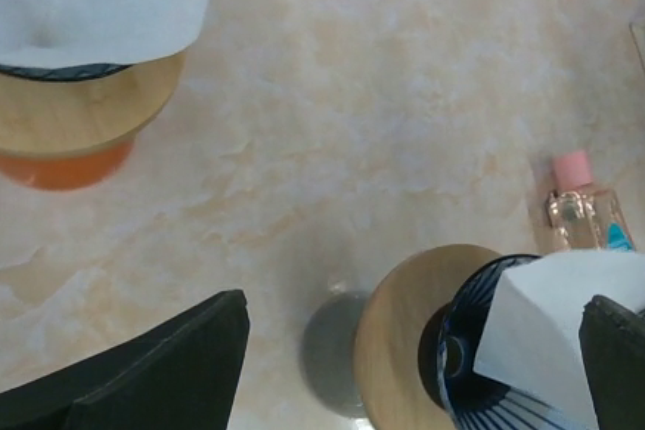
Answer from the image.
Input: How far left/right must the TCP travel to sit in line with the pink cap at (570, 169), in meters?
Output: About 0.139 meters to the right, I think.
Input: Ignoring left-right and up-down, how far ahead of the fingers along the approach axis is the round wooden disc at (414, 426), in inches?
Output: 1.1 inches along the approach axis.
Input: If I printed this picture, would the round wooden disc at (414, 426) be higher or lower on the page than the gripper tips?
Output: In the picture, the round wooden disc at (414, 426) appears lower than the gripper tips.
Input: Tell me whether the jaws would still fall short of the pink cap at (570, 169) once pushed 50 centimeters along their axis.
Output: No
